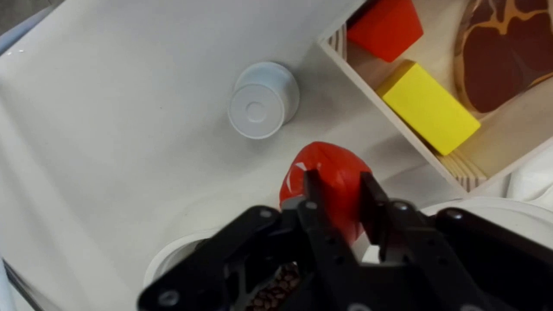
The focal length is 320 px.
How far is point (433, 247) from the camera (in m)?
0.094
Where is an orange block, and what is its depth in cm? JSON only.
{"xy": [386, 30], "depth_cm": 17.8}
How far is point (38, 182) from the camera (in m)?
0.301
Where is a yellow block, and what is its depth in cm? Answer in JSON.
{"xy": [427, 107], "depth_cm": 19.4}
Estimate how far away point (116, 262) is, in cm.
32.4
